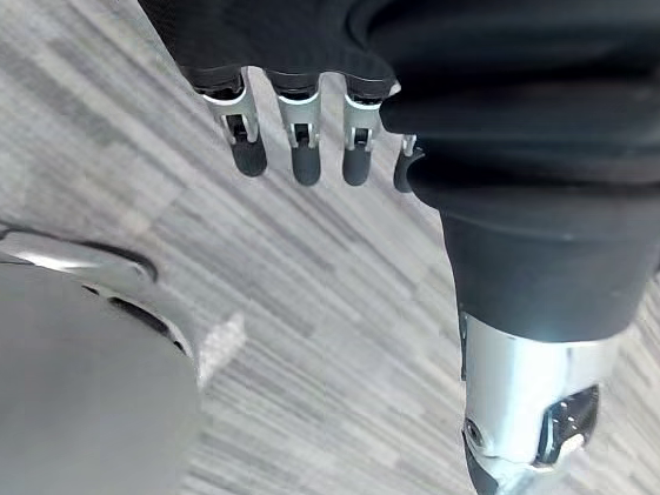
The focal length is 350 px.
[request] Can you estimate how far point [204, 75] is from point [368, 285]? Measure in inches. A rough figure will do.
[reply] 24
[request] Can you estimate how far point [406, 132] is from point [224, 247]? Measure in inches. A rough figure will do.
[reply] 21
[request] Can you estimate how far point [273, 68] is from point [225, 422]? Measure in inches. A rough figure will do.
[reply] 23
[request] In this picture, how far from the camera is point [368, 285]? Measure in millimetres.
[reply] 676
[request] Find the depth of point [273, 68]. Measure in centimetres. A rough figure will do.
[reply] 9
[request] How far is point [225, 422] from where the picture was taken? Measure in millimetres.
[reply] 564
